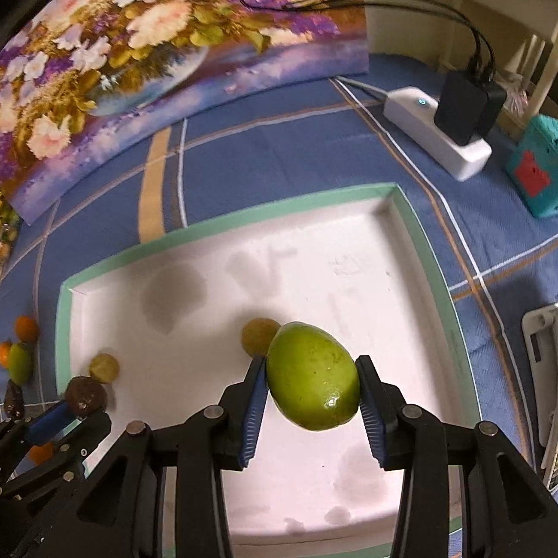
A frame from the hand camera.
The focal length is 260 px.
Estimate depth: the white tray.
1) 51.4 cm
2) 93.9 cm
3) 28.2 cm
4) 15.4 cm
4
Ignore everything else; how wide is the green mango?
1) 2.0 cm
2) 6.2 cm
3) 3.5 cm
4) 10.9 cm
3
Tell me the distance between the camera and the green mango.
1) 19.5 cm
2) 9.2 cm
2
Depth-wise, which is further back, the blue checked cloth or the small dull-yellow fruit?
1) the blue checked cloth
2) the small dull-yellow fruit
1
